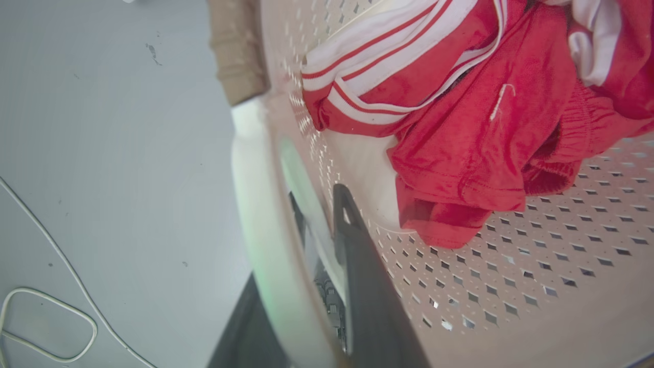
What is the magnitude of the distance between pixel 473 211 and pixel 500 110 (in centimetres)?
8.9

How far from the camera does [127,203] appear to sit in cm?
49.7

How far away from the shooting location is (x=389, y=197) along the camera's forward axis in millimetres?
256

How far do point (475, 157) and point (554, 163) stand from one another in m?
0.064

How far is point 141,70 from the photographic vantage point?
0.445 meters

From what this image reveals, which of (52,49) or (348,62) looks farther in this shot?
(52,49)

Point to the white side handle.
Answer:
[265, 204]

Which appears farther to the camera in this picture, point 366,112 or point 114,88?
point 114,88

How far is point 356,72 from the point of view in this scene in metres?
0.196

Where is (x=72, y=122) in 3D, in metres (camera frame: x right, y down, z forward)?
(-0.495, -0.106, 0.466)

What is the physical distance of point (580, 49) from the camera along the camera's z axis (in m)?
0.173

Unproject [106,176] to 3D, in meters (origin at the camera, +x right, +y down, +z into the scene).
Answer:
(-0.441, -0.001, 0.488)

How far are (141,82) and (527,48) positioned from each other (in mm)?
567

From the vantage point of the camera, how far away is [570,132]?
188 millimetres

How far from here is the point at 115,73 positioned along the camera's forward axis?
446mm

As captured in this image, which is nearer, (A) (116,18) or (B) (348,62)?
(B) (348,62)

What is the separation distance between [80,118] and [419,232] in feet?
2.069

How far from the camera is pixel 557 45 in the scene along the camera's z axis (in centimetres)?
18.2
